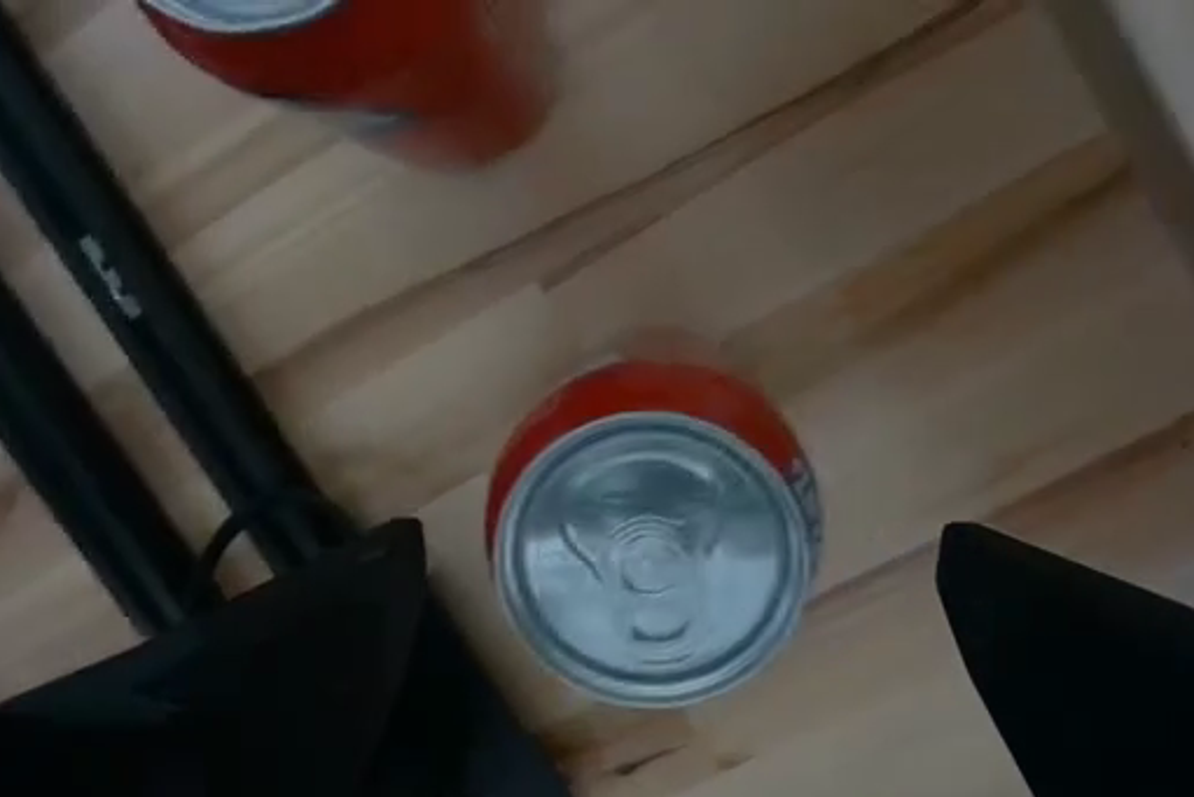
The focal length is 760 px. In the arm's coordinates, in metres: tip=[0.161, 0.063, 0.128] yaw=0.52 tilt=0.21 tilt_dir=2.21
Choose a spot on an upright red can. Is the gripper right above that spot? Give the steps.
Upright red can: at (650, 557)
Where the gripper would land: (680, 514)
Error right in the picture ~ -0.005 m
Error up in the picture ~ -0.007 m
Picture right, in the arm's axes = (cos(yaw), sin(yaw)) = (cos(0.52), sin(0.52)) = (0.868, 0.497)
Picture up, in the arm's axes = (-sin(yaw), cos(yaw)) = (-0.497, 0.868)
Move = error right * picture right + error up * picture up = -0.005 * (0.868, 0.497) + (-0.007) * (-0.497, 0.868) = (-0.001, -0.009) m
Goal = tip + move = (0.161, 0.063) + (-0.001, -0.009) = (0.160, 0.054) m
Length of the move = sqrt((-0.001)**2 + (-0.009)**2) = 0.009 m
Lined up (within 0.02 m)? 0.009 < 0.02, so yes
